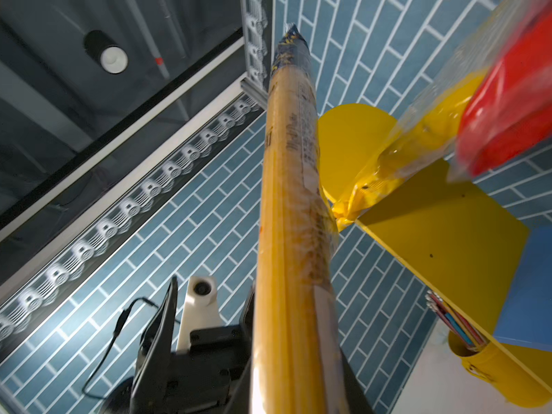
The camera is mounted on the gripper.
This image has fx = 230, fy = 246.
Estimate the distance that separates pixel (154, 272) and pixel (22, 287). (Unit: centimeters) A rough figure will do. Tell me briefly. Best guess: 32 centimeters.
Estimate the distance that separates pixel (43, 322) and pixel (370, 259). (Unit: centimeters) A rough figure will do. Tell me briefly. Best guess: 90 centimeters.
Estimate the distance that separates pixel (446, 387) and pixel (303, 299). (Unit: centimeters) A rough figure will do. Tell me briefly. Best guess: 65 centimeters.
